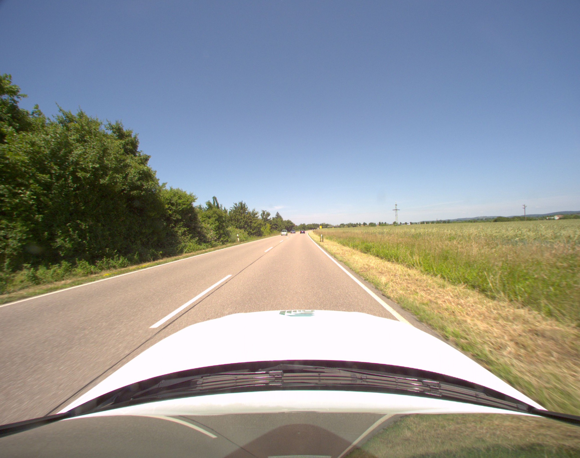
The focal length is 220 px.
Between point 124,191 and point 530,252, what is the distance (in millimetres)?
16934

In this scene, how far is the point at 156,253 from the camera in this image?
13141mm

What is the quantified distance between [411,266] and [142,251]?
13584 millimetres

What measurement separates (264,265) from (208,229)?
16149 millimetres

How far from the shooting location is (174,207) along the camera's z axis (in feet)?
58.6

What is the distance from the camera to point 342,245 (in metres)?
20.1

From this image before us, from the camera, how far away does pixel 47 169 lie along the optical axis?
847 cm

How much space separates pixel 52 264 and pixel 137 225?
5224 millimetres

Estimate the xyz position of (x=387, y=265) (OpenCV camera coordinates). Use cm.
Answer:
(363, 145, 847)

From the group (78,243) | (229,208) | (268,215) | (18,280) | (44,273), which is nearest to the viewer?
(18,280)

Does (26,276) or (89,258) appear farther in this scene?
(89,258)

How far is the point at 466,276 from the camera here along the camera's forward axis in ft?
17.9

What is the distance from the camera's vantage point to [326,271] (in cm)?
790

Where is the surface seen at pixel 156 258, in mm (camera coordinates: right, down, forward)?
(-8389, 1861, 13286)

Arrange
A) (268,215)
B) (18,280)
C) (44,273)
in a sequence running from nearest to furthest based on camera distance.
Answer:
(18,280) → (44,273) → (268,215)

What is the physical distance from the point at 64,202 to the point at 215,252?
26.3 ft

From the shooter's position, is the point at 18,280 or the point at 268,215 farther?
the point at 268,215

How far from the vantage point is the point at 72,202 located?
30.5 feet

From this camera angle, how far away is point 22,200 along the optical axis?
7.82m

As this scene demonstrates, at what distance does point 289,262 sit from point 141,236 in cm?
1007

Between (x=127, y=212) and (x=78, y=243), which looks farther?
(x=127, y=212)

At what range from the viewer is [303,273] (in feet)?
24.5

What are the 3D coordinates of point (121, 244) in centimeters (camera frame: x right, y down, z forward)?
(-931, 89, 1170)
